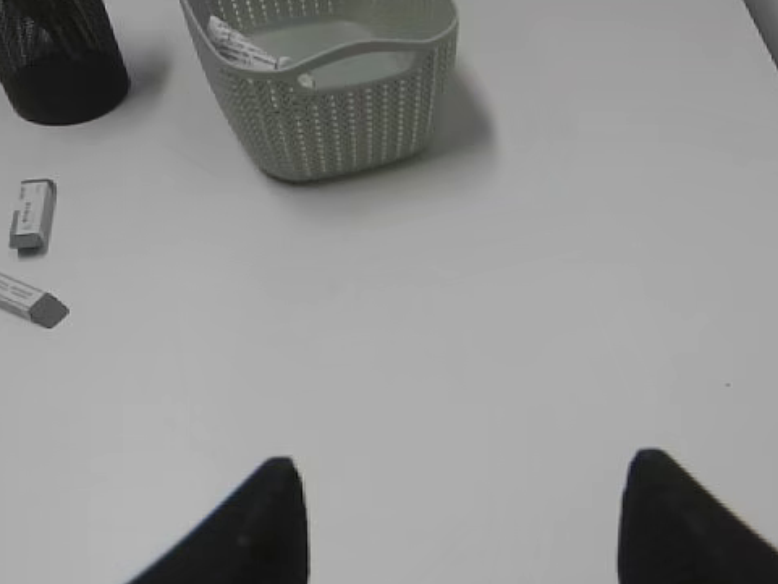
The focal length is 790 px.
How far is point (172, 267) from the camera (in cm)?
45.2
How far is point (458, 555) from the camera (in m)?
0.351
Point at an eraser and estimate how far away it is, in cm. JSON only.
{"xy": [38, 199], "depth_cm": 47.0}
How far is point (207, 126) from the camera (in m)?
0.528
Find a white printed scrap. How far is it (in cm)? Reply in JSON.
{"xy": [232, 42], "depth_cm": 51.9}
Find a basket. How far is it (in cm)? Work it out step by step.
Position in the image: (353, 104)
Opposite edges: (211, 85), (445, 85)
Size in pixels = 445 - 211 = 234 px
Actual size ≈ 13.5 cm
Distance from the camera = focal length · actual size / size in pixels = 790 · 13.5 / 234 = 45.6 cm
